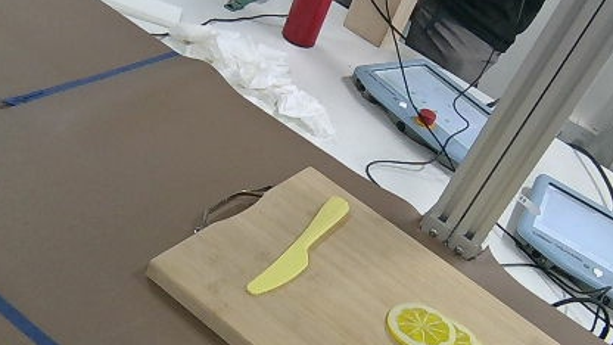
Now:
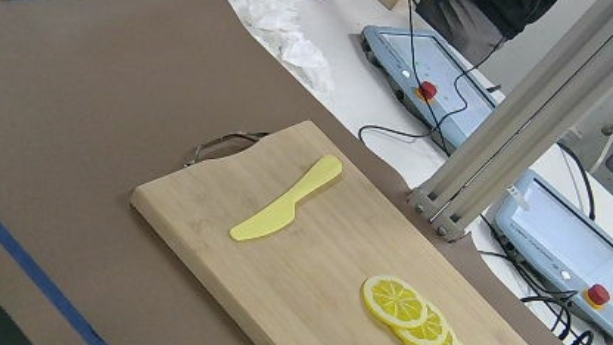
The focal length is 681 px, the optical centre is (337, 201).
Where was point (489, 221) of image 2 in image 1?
[511, 233]
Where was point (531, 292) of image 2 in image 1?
[565, 295]
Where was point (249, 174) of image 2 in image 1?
[258, 229]
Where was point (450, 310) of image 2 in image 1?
[479, 327]
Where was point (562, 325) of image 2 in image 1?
[601, 322]
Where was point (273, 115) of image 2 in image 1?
[274, 168]
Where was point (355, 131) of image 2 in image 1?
[361, 170]
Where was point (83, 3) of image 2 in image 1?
[77, 97]
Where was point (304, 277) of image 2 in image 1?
[326, 319]
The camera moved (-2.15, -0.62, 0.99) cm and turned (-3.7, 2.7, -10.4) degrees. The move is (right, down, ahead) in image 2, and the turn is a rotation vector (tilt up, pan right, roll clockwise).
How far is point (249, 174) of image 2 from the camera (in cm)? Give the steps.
Same point in image 1: (258, 229)
Lens distortion: small
With the camera's turn undone = (258, 229) rotated by (3.7, -2.7, 10.4) degrees = (226, 168)
Disparity in x = 226 − 249 = -23 px
Pixels from centre = 226 − 337 = -111 px
Depth = (focal length × move right − pixels from centre × move ahead) / disparity = (681 × (-2.15) − (-111) × 0.99) / (-23) = (-1464.15 − (-109.89)) / (-23) = -1354.26 / (-23) = 58.9 cm
